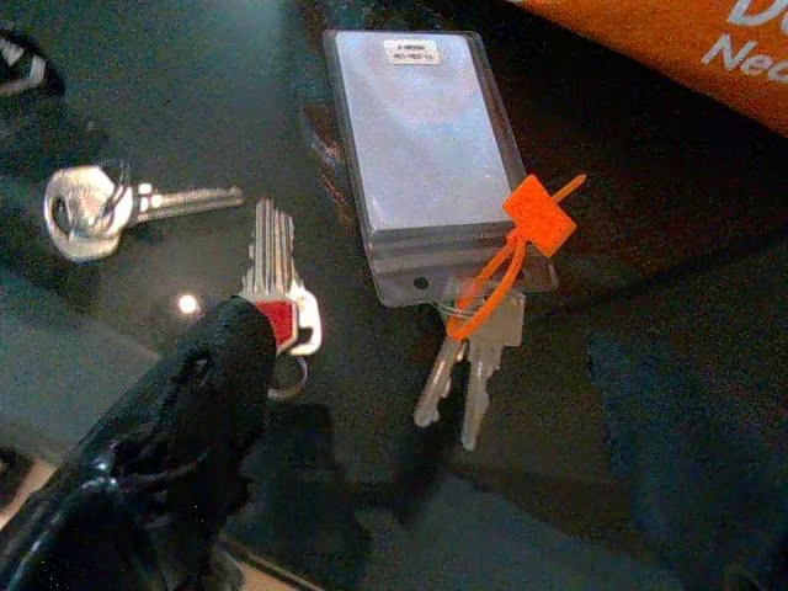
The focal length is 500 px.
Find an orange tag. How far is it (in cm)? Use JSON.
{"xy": [543, 224], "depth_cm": 14.4}
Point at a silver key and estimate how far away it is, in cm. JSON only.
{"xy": [89, 209], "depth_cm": 14.4}
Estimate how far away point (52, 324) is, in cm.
13.7
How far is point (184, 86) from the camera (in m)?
0.163
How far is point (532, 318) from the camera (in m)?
0.158
